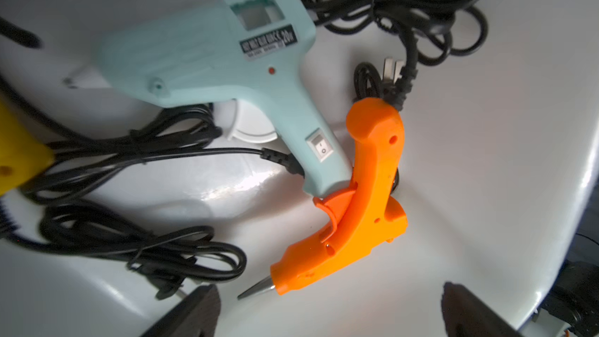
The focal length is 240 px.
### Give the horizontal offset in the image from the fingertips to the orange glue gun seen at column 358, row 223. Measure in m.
right: 0.019m

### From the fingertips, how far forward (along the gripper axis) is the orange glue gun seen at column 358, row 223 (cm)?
approximately 5.2cm

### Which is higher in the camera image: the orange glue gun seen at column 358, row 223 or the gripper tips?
the orange glue gun seen at column 358, row 223

